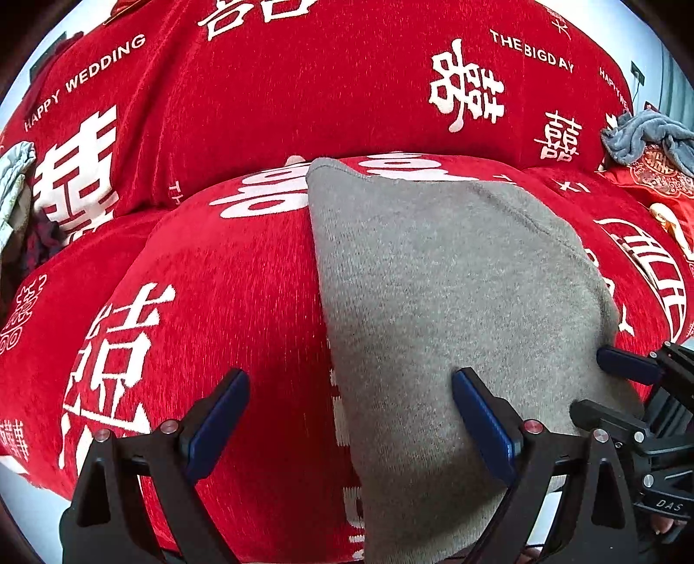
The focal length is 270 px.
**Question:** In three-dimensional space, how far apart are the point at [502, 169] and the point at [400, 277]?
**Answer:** 44.2 centimetres

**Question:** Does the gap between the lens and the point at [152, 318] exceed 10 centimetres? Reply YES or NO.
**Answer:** YES

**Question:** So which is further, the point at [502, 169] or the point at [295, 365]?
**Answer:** The point at [502, 169]

